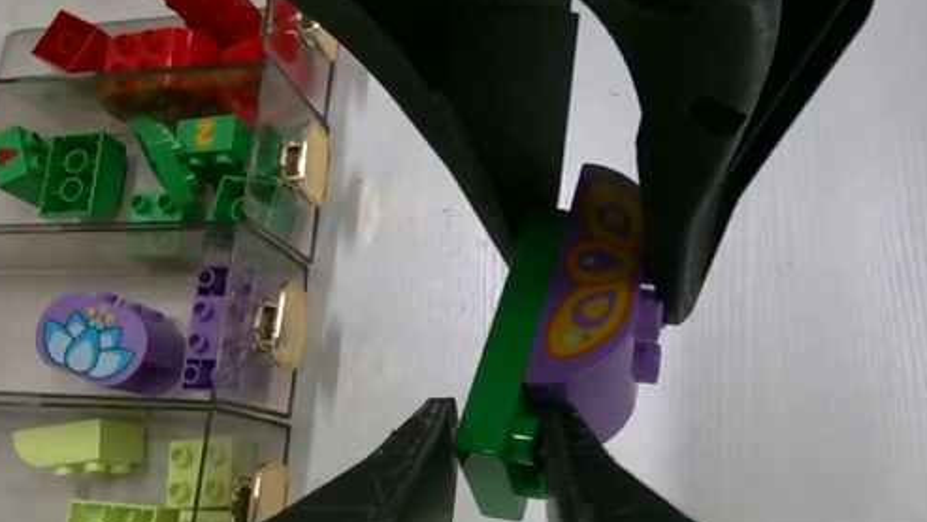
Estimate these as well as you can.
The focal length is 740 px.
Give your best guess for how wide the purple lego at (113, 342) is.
42 millimeters
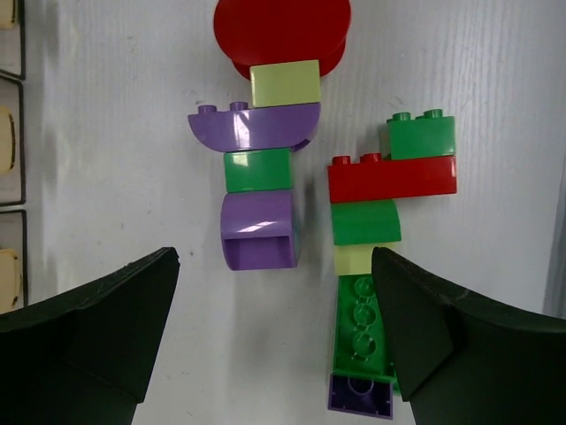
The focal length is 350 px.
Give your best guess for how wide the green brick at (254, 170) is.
19 millimeters
